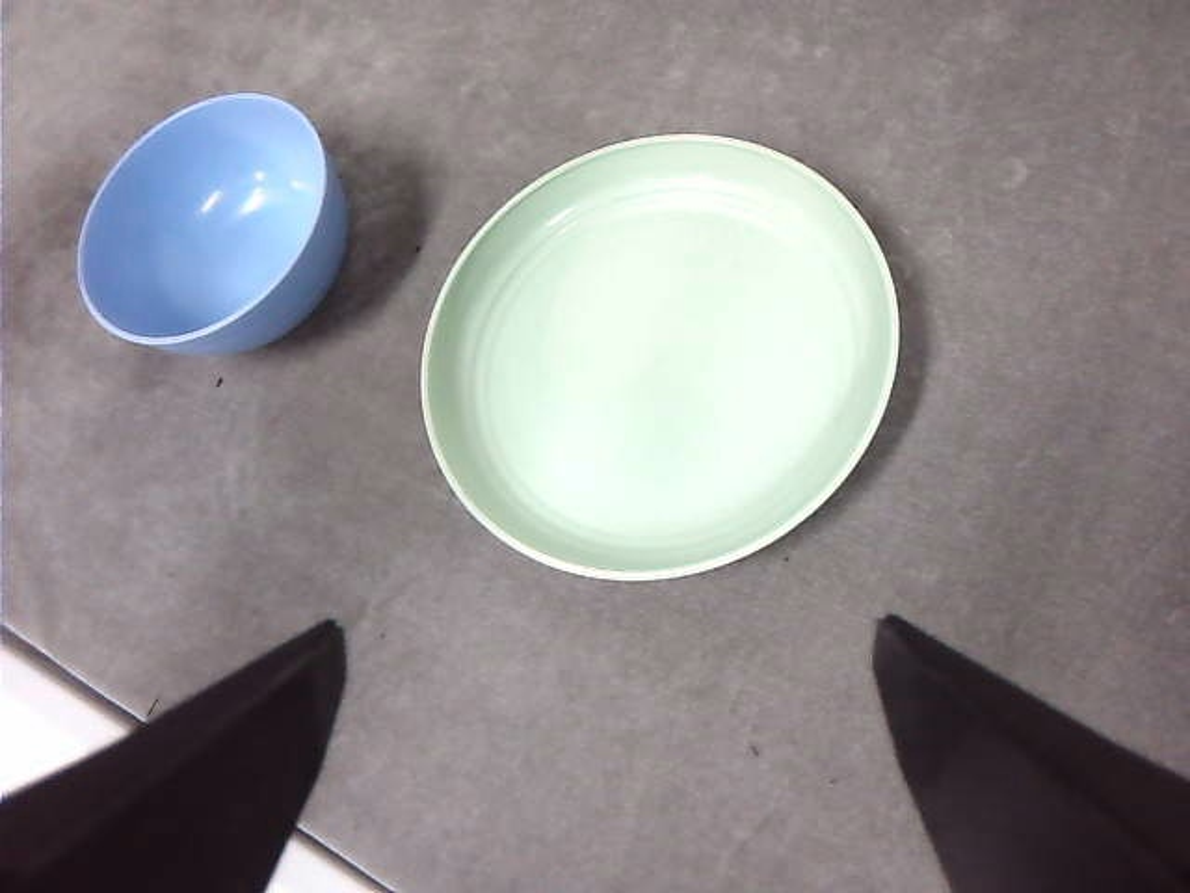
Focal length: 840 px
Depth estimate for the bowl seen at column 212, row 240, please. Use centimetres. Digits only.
44.9

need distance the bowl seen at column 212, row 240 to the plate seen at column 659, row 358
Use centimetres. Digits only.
25.7

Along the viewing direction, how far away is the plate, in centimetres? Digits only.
36.6

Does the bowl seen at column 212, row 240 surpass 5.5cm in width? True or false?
true

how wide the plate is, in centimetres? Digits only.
19.9

